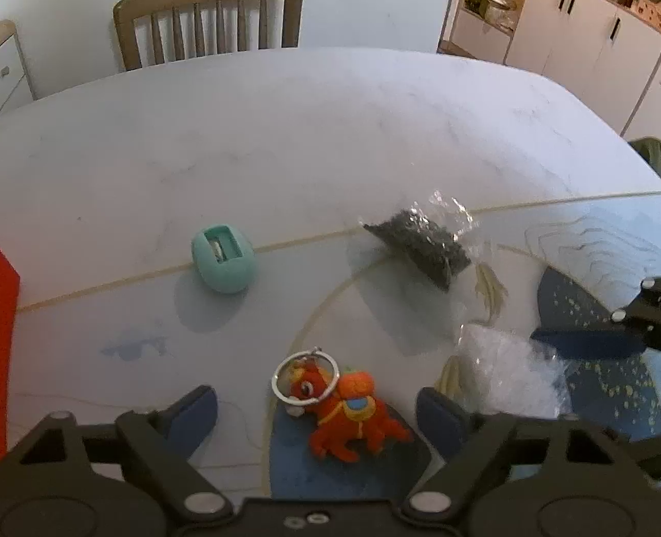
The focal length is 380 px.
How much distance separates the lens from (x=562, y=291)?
0.22 meters

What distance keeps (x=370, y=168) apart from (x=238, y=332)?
151mm

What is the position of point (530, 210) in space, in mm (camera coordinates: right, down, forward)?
(152, -47, 263)

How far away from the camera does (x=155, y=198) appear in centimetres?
22.9

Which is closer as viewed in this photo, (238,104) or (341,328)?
(341,328)

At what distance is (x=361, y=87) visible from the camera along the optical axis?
1.138 ft

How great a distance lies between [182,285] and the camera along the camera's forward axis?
0.19 metres

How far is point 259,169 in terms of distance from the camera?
0.830ft

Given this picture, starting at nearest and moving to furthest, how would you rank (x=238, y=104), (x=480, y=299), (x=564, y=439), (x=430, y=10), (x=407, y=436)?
1. (x=564, y=439)
2. (x=407, y=436)
3. (x=480, y=299)
4. (x=238, y=104)
5. (x=430, y=10)

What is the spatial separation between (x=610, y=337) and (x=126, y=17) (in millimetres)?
977

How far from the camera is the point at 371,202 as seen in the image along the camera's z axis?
243mm

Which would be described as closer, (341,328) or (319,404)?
(319,404)

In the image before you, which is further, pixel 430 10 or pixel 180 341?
pixel 430 10

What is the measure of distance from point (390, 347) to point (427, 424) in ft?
0.18

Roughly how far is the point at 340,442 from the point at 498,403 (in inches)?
2.86

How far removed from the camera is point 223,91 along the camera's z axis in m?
0.32

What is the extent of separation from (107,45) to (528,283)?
1084 mm

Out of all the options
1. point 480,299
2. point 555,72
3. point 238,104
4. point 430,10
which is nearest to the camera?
point 480,299

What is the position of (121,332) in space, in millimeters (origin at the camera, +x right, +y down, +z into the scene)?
(-104, 30, 170)

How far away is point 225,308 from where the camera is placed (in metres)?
0.19

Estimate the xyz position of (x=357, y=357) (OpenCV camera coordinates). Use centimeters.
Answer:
(1.3, 4.2, 17.8)

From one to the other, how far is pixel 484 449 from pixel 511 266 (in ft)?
0.56

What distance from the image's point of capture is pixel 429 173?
0.27 metres
